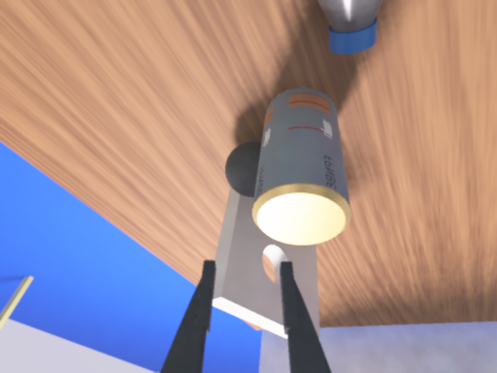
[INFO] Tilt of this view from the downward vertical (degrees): 48
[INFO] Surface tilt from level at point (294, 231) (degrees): 0
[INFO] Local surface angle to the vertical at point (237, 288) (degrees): 0
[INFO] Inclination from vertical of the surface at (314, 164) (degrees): 0
